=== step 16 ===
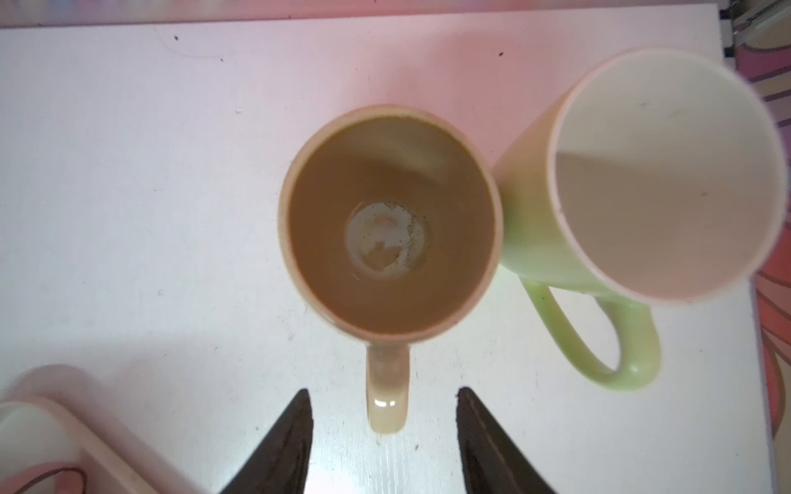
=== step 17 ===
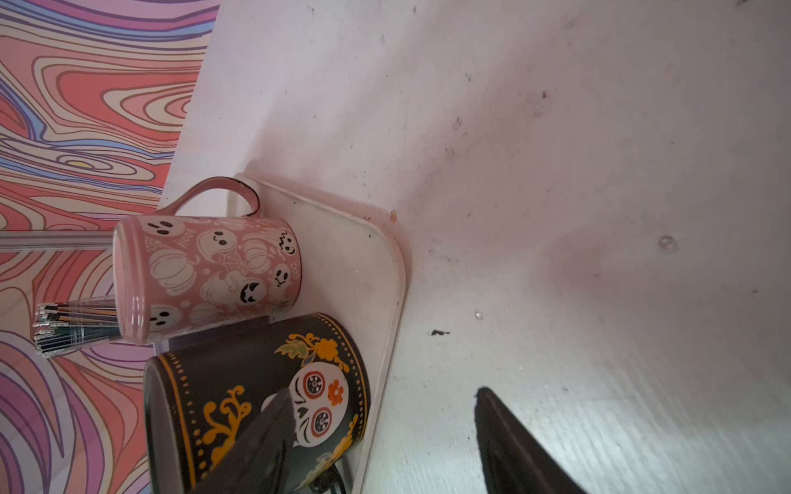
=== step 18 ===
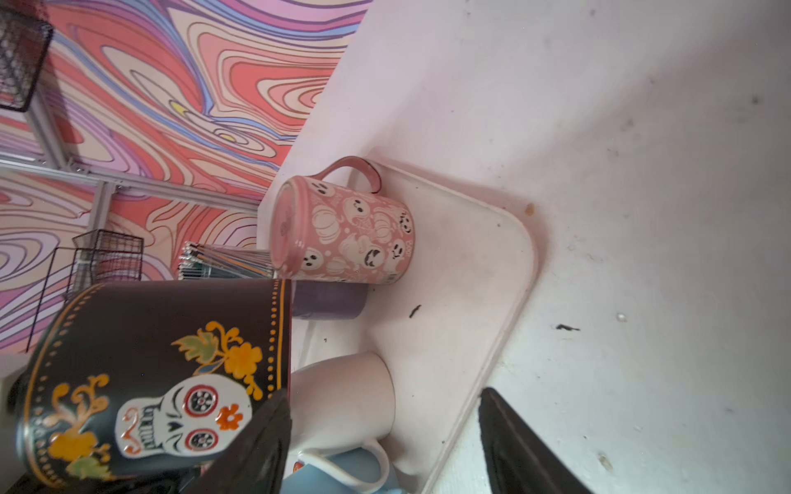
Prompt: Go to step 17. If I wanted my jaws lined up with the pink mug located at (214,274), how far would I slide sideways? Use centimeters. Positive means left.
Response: 11.4

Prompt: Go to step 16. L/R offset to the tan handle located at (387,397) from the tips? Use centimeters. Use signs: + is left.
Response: -0.4

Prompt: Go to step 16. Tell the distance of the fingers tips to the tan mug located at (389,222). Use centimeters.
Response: 11.3

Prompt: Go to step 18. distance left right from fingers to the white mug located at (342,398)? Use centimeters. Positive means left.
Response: 3.1

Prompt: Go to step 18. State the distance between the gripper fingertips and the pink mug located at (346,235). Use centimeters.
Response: 14.8

